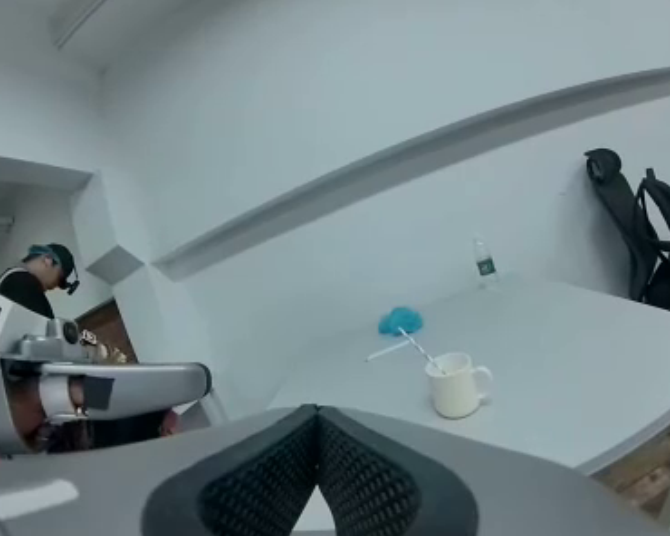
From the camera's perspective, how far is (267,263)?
4.739 ft

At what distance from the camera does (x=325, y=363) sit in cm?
96.3

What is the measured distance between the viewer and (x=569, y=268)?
1.202m

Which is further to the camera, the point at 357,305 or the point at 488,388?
the point at 357,305

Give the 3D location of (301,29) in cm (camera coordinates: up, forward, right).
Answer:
(128.9, 121.1, -16.6)

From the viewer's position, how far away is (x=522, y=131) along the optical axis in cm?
120.1

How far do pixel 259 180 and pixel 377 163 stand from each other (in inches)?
23.24

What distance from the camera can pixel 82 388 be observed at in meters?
0.112

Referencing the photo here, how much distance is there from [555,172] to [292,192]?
136.9cm

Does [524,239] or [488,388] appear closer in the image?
[488,388]

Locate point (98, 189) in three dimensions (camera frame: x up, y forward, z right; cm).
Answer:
(48.2, 127.7, -139.1)

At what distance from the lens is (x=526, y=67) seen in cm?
104.4

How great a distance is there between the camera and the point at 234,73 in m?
1.283

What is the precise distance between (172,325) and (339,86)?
5.230 feet

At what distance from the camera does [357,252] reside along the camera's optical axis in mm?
1365

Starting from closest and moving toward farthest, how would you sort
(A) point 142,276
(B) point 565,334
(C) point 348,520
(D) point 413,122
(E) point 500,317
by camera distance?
(C) point 348,520, (B) point 565,334, (E) point 500,317, (D) point 413,122, (A) point 142,276

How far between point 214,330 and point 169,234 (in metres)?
0.623

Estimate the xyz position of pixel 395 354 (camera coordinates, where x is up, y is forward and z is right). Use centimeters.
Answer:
(-26.0, 80.1, 18.6)

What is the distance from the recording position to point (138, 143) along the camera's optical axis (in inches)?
55.47

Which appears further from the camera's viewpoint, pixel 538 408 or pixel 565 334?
pixel 565 334

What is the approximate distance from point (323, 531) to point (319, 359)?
0.743 m

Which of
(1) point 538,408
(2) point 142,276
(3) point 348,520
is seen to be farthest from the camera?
(2) point 142,276

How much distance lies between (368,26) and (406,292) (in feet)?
4.576
